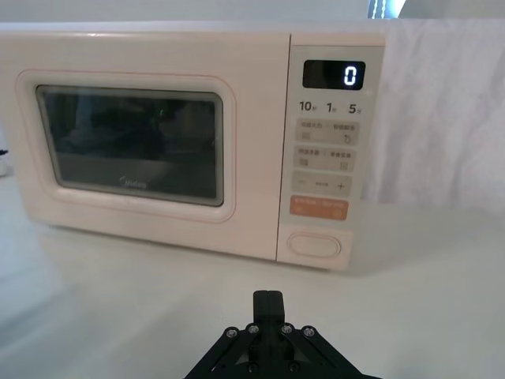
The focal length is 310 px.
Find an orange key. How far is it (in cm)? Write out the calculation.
Location: (319, 208)
Edges: (290, 204), (346, 211)
Size in the image = sqrt((346 - 290)^2 + (211 - 204)^2) = 56 px
Actual size: about 5.6 cm
Distance = focal length * actual size / size in the image = 310 * 5.6 / 56 = 31.0 cm
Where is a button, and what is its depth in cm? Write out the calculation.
Location: (315, 244)
Edges: (288, 241), (340, 249)
Size in the image = sqrt((340 - 288)^2 + (249 - 241)^2) = 53 px
Actual size: about 5.6 cm
Distance = focal length * actual size / size in the image = 310 * 5.6 / 53 = 32.8 cm
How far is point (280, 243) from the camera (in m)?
0.35
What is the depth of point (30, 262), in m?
0.36
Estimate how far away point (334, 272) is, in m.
0.36
